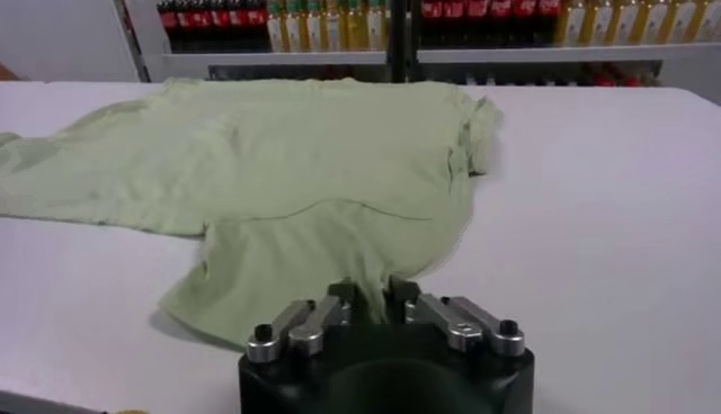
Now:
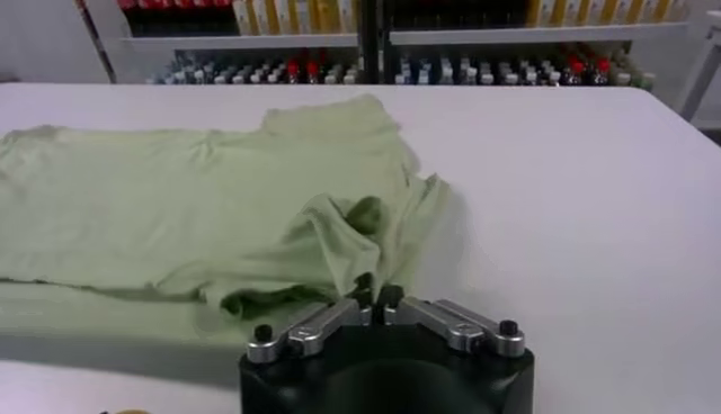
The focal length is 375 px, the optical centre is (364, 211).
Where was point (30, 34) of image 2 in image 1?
[79, 54]
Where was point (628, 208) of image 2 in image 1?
[679, 189]
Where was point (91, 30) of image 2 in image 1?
[135, 48]
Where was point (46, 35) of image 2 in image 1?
[93, 55]
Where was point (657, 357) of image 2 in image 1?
out of view
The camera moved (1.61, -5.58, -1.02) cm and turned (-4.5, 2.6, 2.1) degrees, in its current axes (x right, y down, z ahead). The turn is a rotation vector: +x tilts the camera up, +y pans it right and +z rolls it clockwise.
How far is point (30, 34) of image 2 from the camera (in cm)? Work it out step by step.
Same point in image 1: (79, 54)
Lens distortion: small
With the camera's turn undone = (79, 54) rotated by (4.5, -2.6, -2.1) degrees = (33, 23)
Disparity in y = 23 - 34 = -11 px
Pixels from centre = 23 - 211 = -188 px
Depth = (focal length · move down - pixels from centre · move ahead) / disparity = (375 · (-5.58) - (-188) · (-1.02)) / (-11) = (-2092.5 - 191.76) / (-11) = -2284.26 / (-11) = 207.7 cm
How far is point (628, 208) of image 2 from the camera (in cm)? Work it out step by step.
Same point in image 1: (679, 189)
Lens distortion: small
With the camera's turn undone = (679, 189) rotated by (4.5, -2.6, -2.1) degrees = (652, 150)
Disparity in y = 150 - 208 = -58 px
Pixels from centre = 150 - 211 = -61 px
Depth = (focal length · move down - pixels from centre · move ahead) / disparity = (375 · (-5.58) - (-61) · (-1.02)) / (-58) = (-2092.5 - 62.22) / (-58) = -2154.72 / (-58) = 37.2 cm
